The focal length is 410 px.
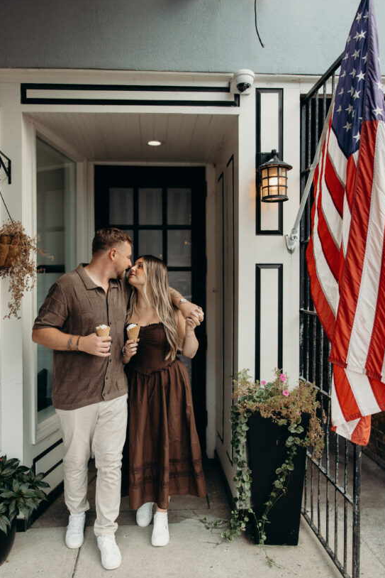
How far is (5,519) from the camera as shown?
247 centimetres

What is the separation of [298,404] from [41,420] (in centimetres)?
206

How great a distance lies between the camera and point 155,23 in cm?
298

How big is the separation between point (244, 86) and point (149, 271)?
4.88 ft

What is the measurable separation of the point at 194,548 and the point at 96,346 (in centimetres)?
157

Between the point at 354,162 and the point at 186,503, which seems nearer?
the point at 354,162

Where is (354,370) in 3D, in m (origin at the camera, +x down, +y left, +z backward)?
(0.44, -0.86, -2.24)

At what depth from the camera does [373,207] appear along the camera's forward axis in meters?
2.22

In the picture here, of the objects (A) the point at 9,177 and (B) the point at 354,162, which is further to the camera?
(A) the point at 9,177

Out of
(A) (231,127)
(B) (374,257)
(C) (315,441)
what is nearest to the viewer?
(B) (374,257)

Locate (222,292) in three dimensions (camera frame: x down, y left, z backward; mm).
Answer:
(33, -280, -3863)

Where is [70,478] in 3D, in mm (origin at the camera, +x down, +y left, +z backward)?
(1315, 846, -2786)

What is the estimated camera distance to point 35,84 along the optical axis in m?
3.02

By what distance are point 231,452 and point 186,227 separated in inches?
89.6

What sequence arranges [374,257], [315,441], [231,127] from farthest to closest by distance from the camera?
1. [231,127]
2. [315,441]
3. [374,257]

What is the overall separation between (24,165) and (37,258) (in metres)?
0.76

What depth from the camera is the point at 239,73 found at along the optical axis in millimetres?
2958

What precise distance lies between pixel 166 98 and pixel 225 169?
0.90 meters

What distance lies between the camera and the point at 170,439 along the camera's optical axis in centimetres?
299

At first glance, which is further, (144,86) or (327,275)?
(144,86)

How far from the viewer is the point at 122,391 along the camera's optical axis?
2.84 metres

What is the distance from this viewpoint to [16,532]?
290 centimetres

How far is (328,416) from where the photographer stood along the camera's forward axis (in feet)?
11.8
